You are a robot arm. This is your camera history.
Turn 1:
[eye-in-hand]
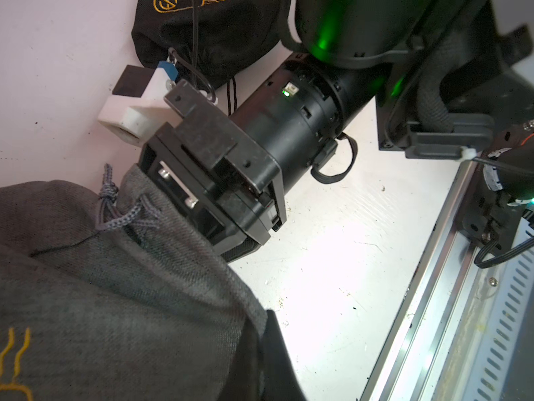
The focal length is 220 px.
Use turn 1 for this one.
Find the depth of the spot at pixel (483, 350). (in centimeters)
26.1
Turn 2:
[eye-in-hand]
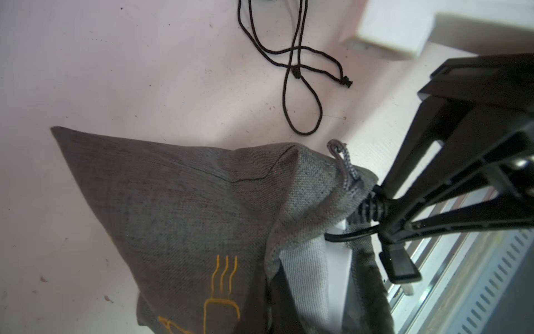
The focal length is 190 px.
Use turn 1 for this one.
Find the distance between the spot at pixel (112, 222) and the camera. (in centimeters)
9.8
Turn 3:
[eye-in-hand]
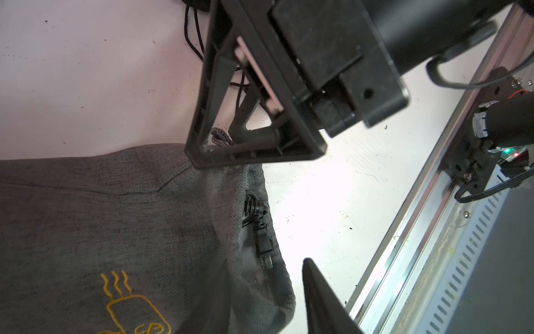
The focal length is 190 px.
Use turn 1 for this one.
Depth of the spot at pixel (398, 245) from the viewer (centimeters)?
27.3
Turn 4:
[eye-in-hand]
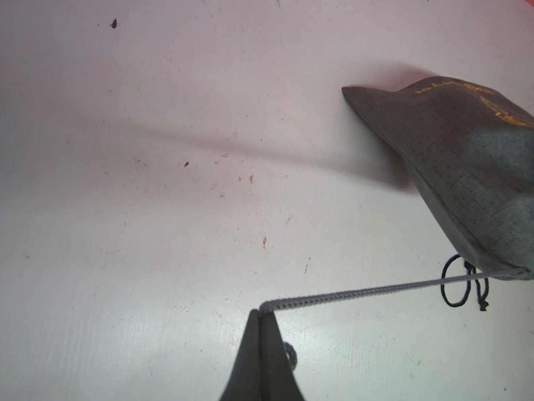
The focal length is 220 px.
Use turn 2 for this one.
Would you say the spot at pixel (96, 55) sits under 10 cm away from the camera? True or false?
False
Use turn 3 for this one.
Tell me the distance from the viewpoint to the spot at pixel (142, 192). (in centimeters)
18.0
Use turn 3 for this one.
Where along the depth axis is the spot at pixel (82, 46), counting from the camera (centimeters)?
19.1
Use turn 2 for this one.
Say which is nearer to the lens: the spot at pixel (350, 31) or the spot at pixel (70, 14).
spot at pixel (350, 31)
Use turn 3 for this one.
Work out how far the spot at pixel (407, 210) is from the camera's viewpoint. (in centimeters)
25.0
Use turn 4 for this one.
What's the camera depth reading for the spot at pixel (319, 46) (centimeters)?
26.9
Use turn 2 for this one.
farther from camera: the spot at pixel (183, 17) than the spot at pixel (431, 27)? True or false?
True
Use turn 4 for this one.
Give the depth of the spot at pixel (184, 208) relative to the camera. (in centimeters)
21.1
